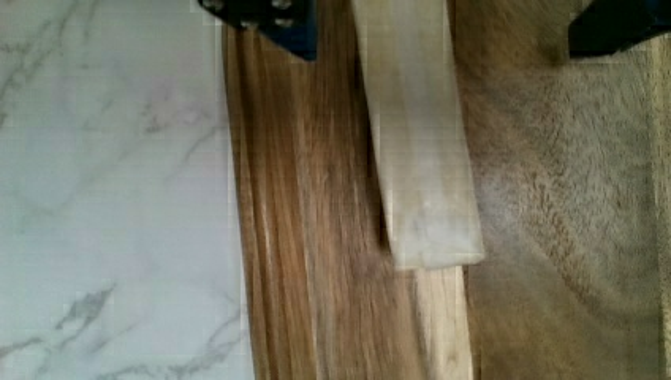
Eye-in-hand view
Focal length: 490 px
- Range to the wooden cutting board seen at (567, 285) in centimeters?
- 19.2 centimeters
